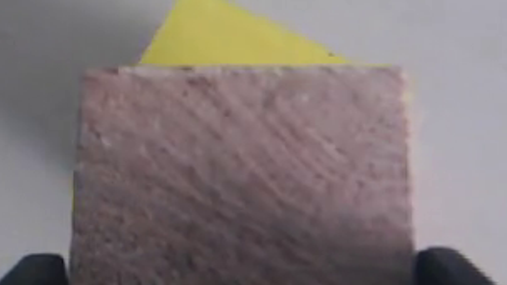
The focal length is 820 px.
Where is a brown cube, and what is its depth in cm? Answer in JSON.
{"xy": [240, 262], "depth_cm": 11.1}
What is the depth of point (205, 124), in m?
0.11
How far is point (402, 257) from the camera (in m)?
0.11
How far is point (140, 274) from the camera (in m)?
0.11
